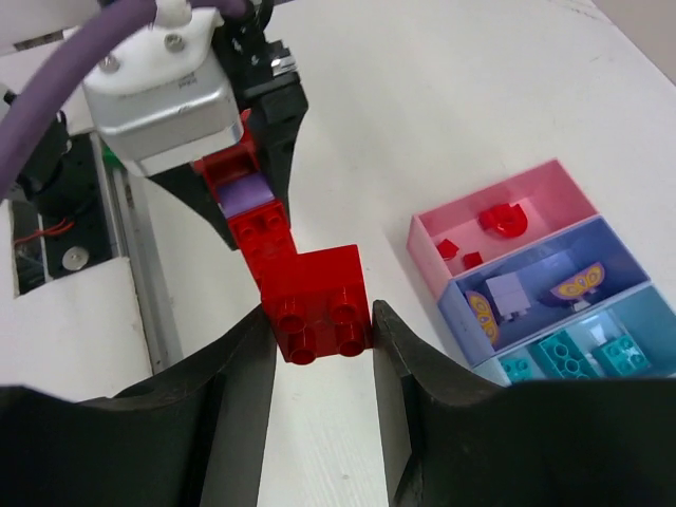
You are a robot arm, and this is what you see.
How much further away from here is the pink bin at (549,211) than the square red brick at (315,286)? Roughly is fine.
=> Approx. 33 centimetres
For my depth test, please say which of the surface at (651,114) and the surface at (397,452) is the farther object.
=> The surface at (651,114)
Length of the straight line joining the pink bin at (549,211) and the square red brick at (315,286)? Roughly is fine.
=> Approx. 41 centimetres
